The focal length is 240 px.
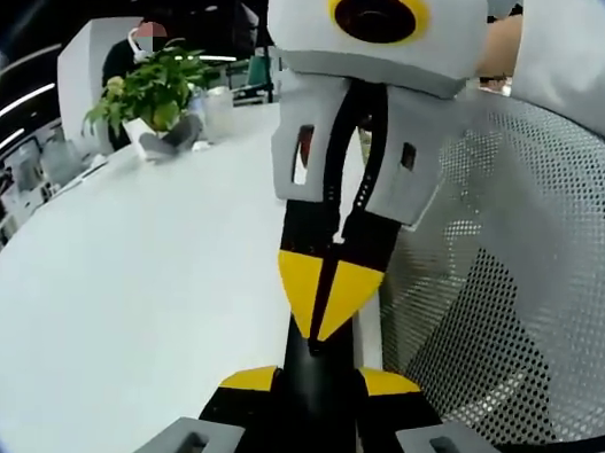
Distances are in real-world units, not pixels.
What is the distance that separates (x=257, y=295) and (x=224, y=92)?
55.4 cm

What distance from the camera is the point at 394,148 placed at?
89 millimetres

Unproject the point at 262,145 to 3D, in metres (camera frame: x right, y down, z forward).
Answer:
(-0.090, -0.180, 0.511)

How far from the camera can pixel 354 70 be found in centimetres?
7.9

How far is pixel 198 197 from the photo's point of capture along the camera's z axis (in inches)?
12.38

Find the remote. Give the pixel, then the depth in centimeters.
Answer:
(316, 412), 8.3 centimeters

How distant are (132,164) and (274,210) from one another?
0.582 metres

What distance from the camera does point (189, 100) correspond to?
0.546m

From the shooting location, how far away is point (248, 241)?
225 millimetres

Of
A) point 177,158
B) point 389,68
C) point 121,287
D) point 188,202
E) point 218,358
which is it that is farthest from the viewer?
point 177,158

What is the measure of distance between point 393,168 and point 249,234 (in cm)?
17.0

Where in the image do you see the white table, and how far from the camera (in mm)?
[149, 296], 172 mm

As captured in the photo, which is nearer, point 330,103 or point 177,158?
point 330,103

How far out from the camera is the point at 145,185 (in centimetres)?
39.6

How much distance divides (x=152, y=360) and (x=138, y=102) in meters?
0.618

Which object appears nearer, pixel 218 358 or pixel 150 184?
pixel 218 358

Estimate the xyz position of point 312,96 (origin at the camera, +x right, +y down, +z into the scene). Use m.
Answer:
(0.003, -0.056, 0.093)

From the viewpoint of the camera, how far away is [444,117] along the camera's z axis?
0.265ft

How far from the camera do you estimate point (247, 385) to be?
0.251 feet
